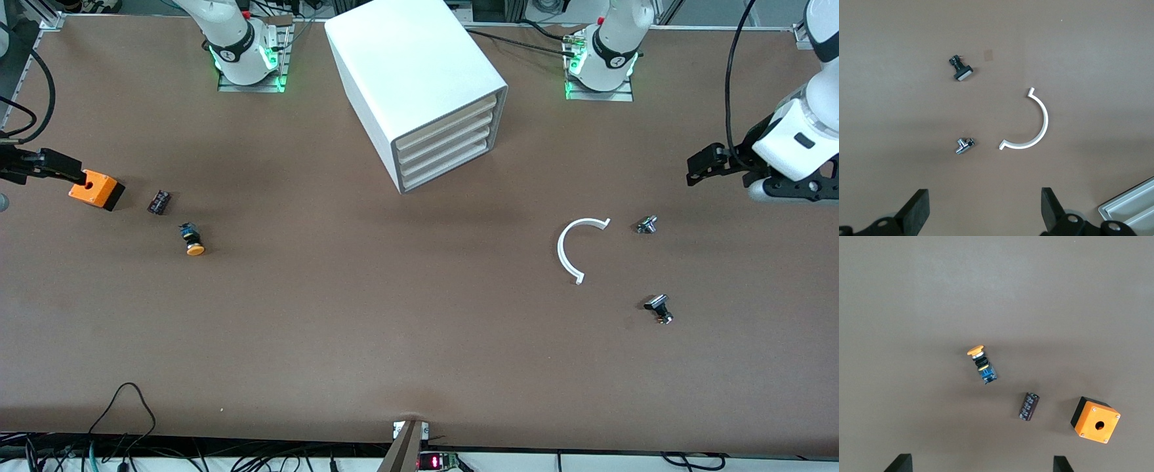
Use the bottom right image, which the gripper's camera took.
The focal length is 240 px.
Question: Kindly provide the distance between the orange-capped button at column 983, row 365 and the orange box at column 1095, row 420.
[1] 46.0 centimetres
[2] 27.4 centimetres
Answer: 2

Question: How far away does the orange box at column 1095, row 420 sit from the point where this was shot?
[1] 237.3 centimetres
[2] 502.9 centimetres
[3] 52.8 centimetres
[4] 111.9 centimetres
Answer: 3

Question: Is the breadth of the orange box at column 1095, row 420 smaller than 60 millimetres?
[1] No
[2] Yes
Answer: 1

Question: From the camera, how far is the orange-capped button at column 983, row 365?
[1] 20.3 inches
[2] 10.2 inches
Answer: 1

